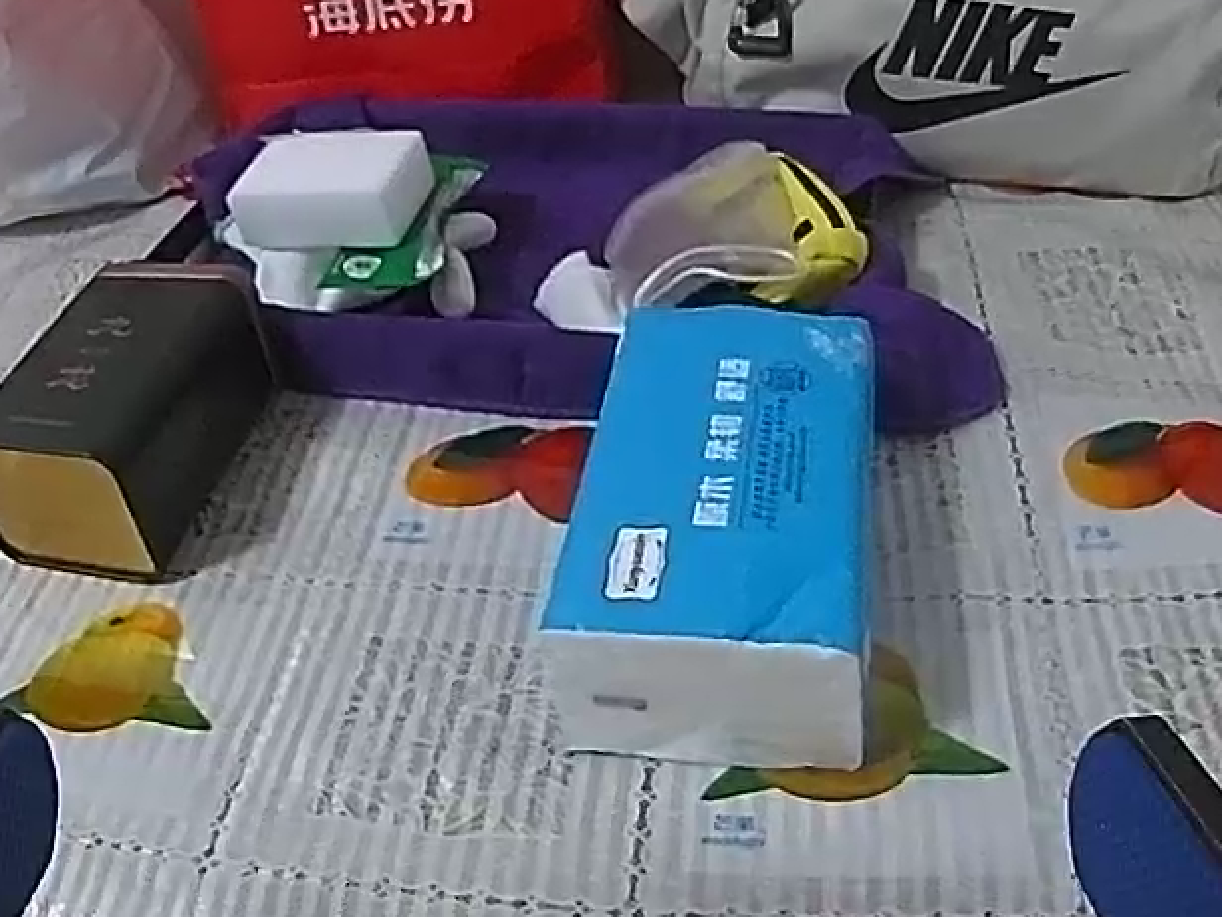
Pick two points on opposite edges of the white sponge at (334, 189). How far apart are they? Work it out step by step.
Actual size ≈ 9.1 cm
Edge pixels: (231, 189), (431, 189)
Size in pixels = 431 − 231 = 200 px
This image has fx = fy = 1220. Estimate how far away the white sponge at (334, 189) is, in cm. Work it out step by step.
Distance from the camera = focal length × actual size ÷ size in pixels = 1220 × 9.1 ÷ 200 = 55.5 cm
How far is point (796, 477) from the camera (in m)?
0.357
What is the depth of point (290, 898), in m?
0.319
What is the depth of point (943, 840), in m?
0.312
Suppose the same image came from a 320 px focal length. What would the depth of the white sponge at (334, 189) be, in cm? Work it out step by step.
Distance from the camera = focal length × actual size ÷ size in pixels = 320 × 9.1 ÷ 200 = 14.6 cm
